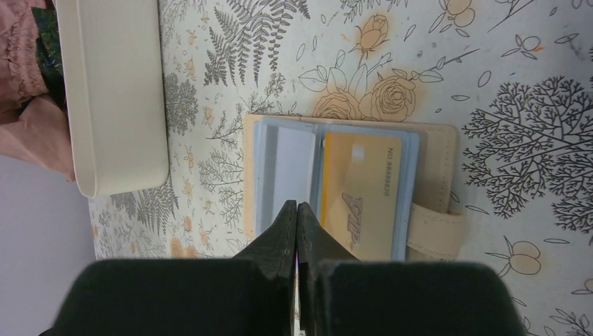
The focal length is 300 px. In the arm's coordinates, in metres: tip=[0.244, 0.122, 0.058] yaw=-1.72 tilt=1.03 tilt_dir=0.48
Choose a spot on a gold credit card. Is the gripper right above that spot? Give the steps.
Gold credit card: pixel (361, 155)
Going straight down, the gripper lands at: (346, 197)
Error right in the image ≈ 0.010 m
Error up in the image ≈ 0.025 m
Image right, in the arm's axes = (cos(yaw), sin(yaw)) = (cos(-1.72), sin(-1.72)) = (-0.149, -0.989)
Image up, in the arm's axes = (-sin(yaw), cos(yaw)) = (0.989, -0.149)
Move = error right * image right + error up * image up = 0.010 * (-0.149, -0.989) + 0.025 * (0.989, -0.149) = (0.023, -0.014) m
Goal = tip + move = (0.244, 0.122) + (0.023, -0.014) = (0.267, 0.108) m
Distance to move = sqrt(0.023^2 + (-0.014)^2) = 0.027 m
Lined up (within 0.02 m)? 0.027 >= 0.02, so no
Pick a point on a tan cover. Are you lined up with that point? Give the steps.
Tan cover: pixel (437, 227)
Going straight down, the gripper lands at: (346, 197)
Error right in the image ≈ 0.051 m
Error up in the image ≈ -0.010 m
Image right, in the arm's axes = (cos(yaw), sin(yaw)) = (cos(-1.72), sin(-1.72)) = (-0.149, -0.989)
Image up, in the arm's axes = (-sin(yaw), cos(yaw)) = (0.989, -0.149)
Move = error right * image right + error up * image up = 0.051 * (-0.149, -0.989) + (-0.010) * (0.989, -0.149) = (-0.017, -0.049) m
Goal = tip + move = (0.244, 0.122) + (-0.017, -0.049) = (0.227, 0.073) m
Distance to move = sqrt((-0.017)^2 + (-0.049)^2) = 0.052 m
Lined up (within 0.02 m)? 0.052 >= 0.02, so no
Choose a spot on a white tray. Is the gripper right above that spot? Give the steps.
White tray: pixel (110, 42)
Going straight down, the gripper lands at: (346, 197)
Error right in the image ≈ -0.260 m
Error up in the image ≈ 0.134 m
Image right, in the arm's axes = (cos(yaw), sin(yaw)) = (cos(-1.72), sin(-1.72)) = (-0.149, -0.989)
Image up, in the arm's axes = (-sin(yaw), cos(yaw)) = (0.989, -0.149)
Move = error right * image right + error up * image up = -0.260 * (-0.149, -0.989) + 0.134 * (0.989, -0.149) = (0.171, 0.237) m
Goal = tip + move = (0.244, 0.122) + (0.171, 0.237) = (0.415, 0.359) m
Distance to move = sqrt(0.171^2 + 0.237^2) = 0.292 m
Lined up (within 0.02 m)? 0.292 >= 0.02, so no
